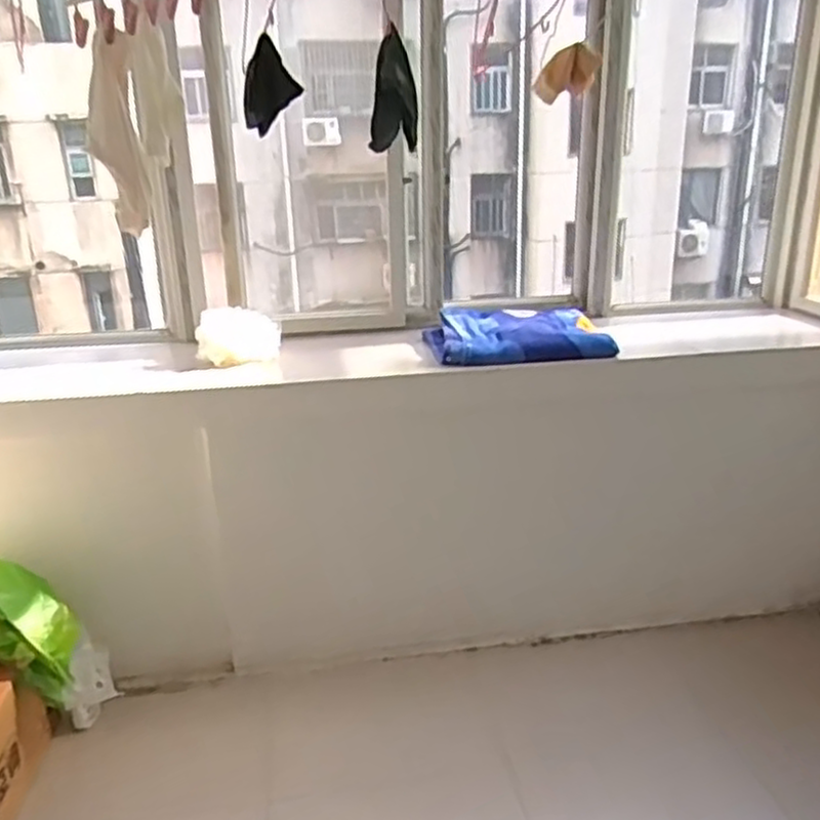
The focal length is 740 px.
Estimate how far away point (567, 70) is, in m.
1.32
